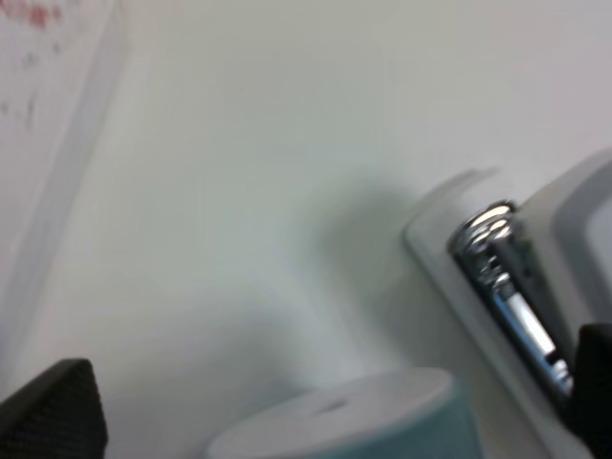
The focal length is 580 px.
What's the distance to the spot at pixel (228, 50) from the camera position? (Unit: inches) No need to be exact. about 7 in
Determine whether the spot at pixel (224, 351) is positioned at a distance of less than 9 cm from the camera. no
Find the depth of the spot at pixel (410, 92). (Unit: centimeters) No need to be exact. about 19 cm
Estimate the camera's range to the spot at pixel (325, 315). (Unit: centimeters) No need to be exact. about 18 cm
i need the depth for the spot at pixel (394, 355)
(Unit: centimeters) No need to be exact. about 18 cm
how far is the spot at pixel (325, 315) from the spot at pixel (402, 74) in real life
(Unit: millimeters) about 84 mm
